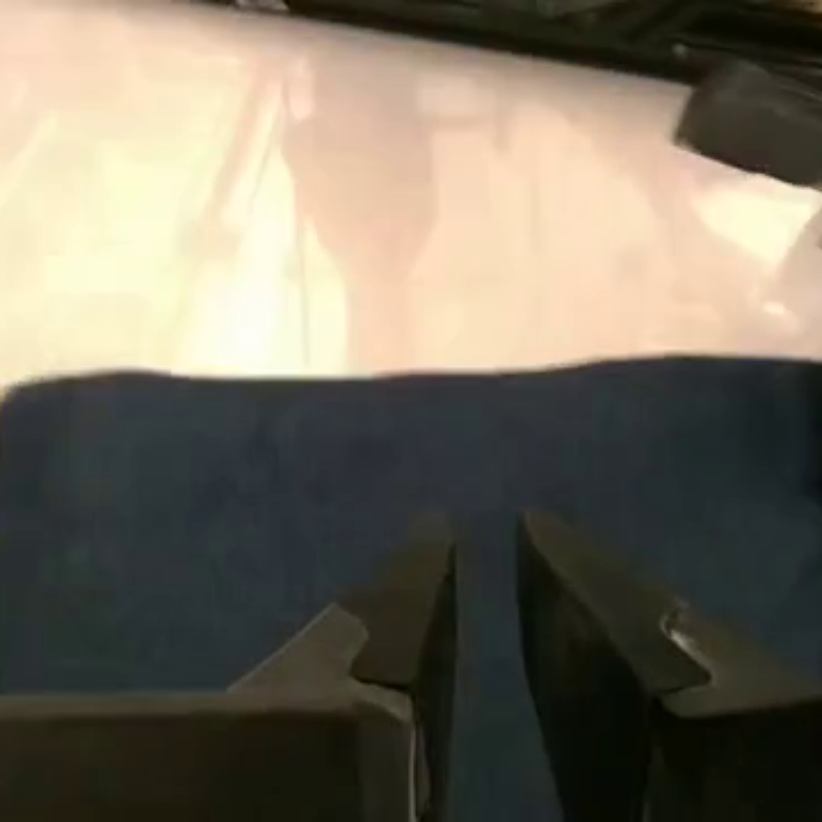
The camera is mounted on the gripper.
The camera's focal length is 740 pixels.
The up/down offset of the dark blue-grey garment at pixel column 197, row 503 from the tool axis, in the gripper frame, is 0.05 metres down.
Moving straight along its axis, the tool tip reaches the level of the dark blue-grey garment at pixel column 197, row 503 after 0.11 metres.
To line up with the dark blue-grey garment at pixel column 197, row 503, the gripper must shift left.
